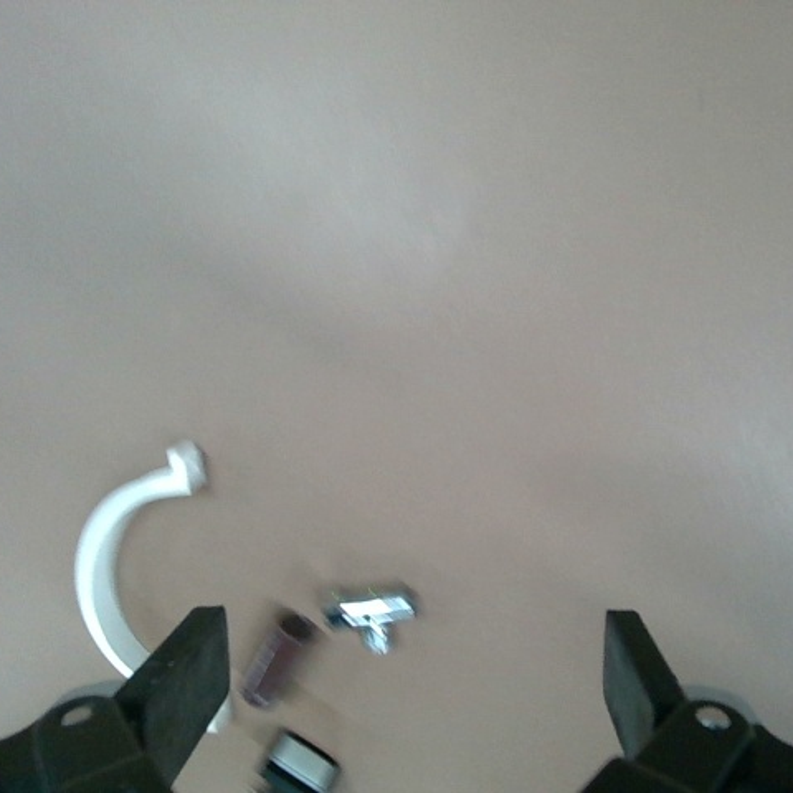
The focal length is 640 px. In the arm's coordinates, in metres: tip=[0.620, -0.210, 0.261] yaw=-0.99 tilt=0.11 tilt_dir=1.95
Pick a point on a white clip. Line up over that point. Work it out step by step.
White clip: pixel (111, 572)
Going straight down, the gripper lands at: (485, 471)
Offset right in the image ≈ -0.277 m
Offset up in the image ≈ -0.078 m
Image right, in the arm's axes = (cos(yaw), sin(yaw)) = (cos(-0.99), sin(-0.99)) = (0.549, -0.836)
Image up, in the arm's axes = (-sin(yaw), cos(yaw)) = (0.836, 0.549)
Move = offset right · image right + offset up · image up = -0.277 · (0.549, -0.836) + (-0.078) · (0.836, 0.549) = (-0.217, 0.189) m
Target = tip + move = (0.620, -0.210) + (-0.217, 0.189) = (0.403, -0.021) m
Distance to move = √((-0.217)² + 0.189²) = 0.288 m
Lined up before the move (within 0.02 m)? 0.288 ≥ 0.02, so no
